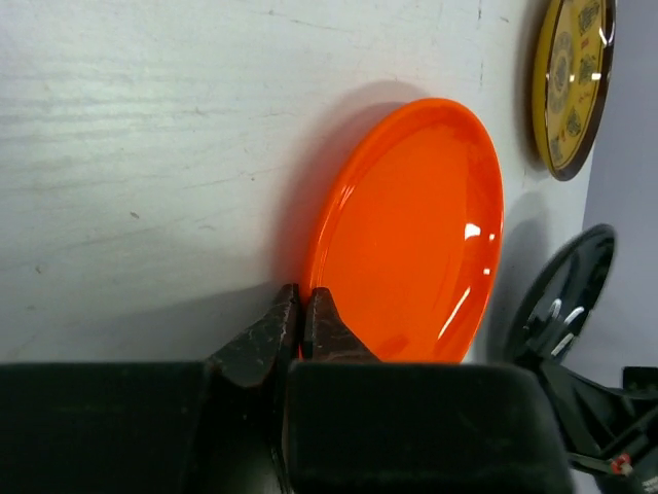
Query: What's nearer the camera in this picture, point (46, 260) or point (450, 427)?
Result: point (450, 427)
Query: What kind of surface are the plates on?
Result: A pale, scuffed tabletop
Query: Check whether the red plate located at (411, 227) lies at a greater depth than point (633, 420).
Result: No.
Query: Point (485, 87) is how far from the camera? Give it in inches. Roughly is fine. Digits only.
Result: 9
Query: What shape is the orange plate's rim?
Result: The orange plate has a smooth, rounded rim.
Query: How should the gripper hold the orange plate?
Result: Pinch it gently by the rim
